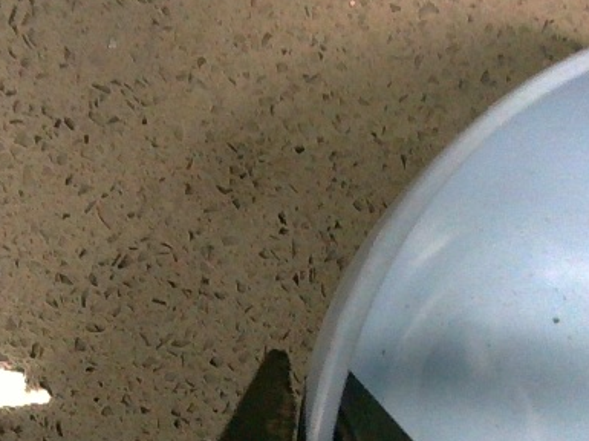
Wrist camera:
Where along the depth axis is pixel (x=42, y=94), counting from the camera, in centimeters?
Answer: Pixel (x=42, y=94) sits about 11.7 cm away.
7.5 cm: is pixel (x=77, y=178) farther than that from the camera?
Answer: Yes.
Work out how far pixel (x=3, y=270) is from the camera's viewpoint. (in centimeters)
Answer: About 11.2 cm from the camera.
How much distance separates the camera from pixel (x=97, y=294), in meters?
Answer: About 0.117 m from the camera.
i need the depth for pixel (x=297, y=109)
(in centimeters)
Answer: It's roughly 13.3 cm from the lens.
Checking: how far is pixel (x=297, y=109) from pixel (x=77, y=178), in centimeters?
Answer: About 4.8 cm.
